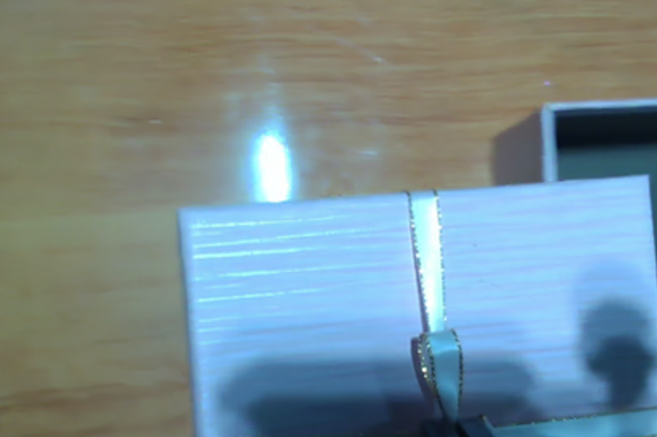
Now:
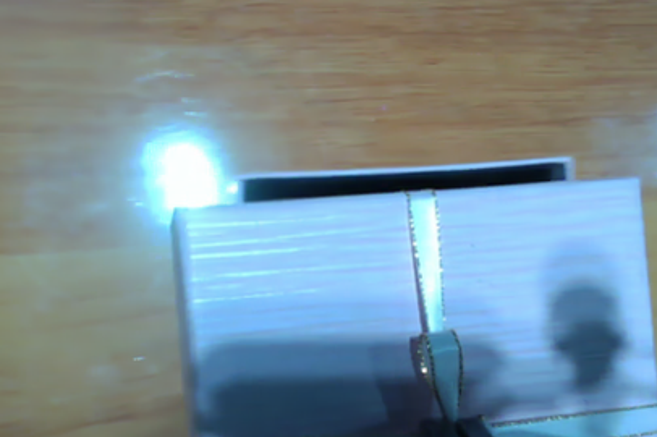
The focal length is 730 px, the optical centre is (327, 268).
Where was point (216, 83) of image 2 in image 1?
[477, 29]
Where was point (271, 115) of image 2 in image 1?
[530, 60]
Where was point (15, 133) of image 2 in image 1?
[291, 82]
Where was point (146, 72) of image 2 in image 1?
[411, 20]
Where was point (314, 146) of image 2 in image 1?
[573, 90]
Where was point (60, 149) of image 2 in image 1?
[332, 97]
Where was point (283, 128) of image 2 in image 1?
[543, 73]
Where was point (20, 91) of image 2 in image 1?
[295, 41]
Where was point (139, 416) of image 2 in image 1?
hidden
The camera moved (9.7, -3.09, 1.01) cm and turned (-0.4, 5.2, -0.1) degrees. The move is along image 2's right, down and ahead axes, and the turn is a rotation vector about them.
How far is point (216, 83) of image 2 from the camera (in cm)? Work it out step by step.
Match in image 1: (477, 29)
Lens distortion: small
With the camera's turn undone = (477, 29) rotated by (0.4, -5.2, 0.1) degrees = (410, 27)
Shift in x = 410 - 216 = 194 px
Pixels from centre = 410 - 327 = 83 px
Depth = (focal length × move right - pixels from centre × move ahead) / shift = (730 × 9.7 - 83 × 1.01) / 194 = (7081 - 83.83) / 194 = 6997.17 / 194 = 36.1 cm
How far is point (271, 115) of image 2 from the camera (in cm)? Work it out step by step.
Match in image 1: (530, 60)
Lens distortion: small
With the camera's turn undone = (530, 60) rotated by (0.4, -5.2, 0.1) degrees = (461, 59)
Shift in x = 461 - 271 = 190 px
Pixels from centre = 461 - 327 = 134 px
Depth = (focal length × move right - pixels from centre × move ahead) / shift = (730 × 9.7 - 134 × 1.01) / 190 = (7081 - 135.34) / 190 = 6945.66 / 190 = 36.6 cm
